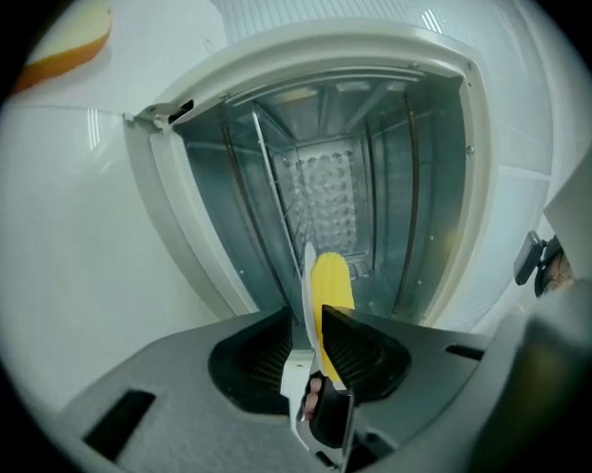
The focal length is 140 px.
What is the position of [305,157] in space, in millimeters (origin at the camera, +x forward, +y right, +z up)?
(268, 19, 160)

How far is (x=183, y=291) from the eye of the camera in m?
0.10

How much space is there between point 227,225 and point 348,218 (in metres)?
0.26

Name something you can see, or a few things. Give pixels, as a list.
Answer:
- yellow food (330,284)
- white plate (305,273)

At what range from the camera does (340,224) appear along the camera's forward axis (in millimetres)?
323

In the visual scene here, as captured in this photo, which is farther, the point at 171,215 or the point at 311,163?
the point at 311,163

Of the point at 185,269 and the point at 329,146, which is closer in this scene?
the point at 185,269

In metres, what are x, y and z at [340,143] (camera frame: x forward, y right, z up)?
(0.244, 0.084, 0.182)

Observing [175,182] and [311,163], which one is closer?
[175,182]

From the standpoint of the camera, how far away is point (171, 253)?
0.10 metres

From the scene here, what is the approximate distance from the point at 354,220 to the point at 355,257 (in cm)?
9.6

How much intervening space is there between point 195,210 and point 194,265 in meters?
0.05

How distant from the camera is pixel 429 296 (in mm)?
131

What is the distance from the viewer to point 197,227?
4.11 inches

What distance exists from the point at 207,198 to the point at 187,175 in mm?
27

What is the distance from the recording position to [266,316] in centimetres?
7.8

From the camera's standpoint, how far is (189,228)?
10.2 cm

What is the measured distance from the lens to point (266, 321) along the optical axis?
2.91 inches
